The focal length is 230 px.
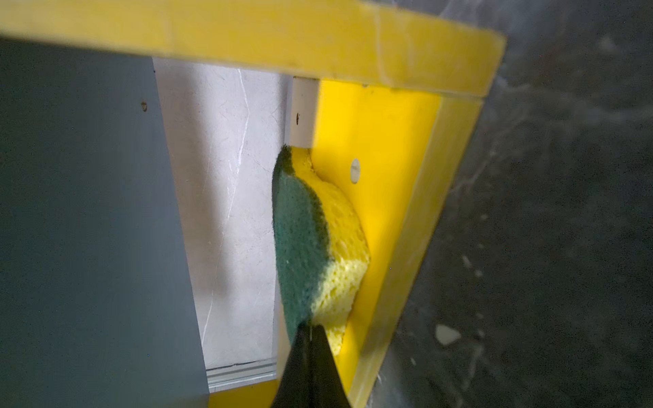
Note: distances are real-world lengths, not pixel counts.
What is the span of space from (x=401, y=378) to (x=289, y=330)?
0.049 metres

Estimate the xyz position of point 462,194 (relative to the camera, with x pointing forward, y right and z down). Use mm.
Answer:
(61, 40, -2)

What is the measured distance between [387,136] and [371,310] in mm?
58

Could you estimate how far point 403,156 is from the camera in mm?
66

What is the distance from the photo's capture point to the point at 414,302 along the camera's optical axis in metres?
0.080

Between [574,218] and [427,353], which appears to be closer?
[574,218]

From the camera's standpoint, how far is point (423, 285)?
2.95 inches

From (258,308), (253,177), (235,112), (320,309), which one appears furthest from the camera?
(258,308)

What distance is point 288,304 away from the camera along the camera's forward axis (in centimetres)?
10.6

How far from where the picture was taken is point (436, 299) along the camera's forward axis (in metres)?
0.070

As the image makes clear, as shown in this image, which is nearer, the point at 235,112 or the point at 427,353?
the point at 427,353

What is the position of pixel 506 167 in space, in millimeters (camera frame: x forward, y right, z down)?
(50, 43, -8)

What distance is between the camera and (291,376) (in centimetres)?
6.6

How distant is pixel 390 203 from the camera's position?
0.073 metres

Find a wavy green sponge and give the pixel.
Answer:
(303, 240)

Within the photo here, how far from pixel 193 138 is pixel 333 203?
35.7 centimetres

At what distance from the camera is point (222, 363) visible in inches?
28.18

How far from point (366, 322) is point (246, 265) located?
19.18 inches
